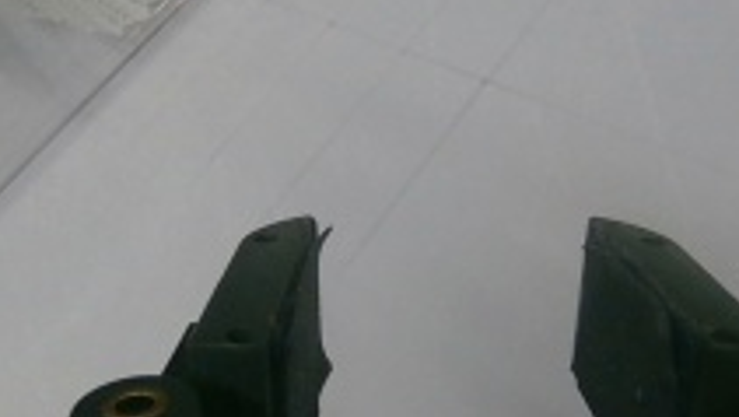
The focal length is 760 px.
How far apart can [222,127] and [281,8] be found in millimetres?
52

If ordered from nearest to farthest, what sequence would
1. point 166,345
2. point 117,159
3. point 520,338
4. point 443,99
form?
point 520,338, point 166,345, point 443,99, point 117,159

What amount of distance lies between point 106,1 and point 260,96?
0.270 ft

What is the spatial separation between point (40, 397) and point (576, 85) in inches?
6.75

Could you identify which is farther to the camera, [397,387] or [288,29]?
[288,29]

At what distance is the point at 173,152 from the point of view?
0.796 ft

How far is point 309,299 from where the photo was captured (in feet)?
0.31

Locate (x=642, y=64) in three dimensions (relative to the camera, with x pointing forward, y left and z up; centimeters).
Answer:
(21.6, -7.7, 4.0)

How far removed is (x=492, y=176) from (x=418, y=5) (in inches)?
2.91

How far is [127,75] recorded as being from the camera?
268mm

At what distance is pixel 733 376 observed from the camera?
71 millimetres

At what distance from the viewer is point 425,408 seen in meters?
0.18

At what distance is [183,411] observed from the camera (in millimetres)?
70

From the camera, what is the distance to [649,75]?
0.21m

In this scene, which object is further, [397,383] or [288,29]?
[288,29]

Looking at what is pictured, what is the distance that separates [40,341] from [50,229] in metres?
0.04

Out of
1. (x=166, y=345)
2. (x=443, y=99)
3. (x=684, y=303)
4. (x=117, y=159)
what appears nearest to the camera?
(x=684, y=303)

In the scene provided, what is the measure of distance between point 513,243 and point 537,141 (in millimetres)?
33

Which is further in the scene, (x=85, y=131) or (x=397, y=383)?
(x=85, y=131)

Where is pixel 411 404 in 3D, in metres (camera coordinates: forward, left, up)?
(0.177, -0.010, -0.046)

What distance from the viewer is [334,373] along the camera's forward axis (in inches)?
7.35

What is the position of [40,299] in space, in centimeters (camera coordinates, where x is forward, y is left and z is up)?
(22.3, 9.6, -2.7)

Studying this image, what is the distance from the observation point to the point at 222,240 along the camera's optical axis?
0.22 meters
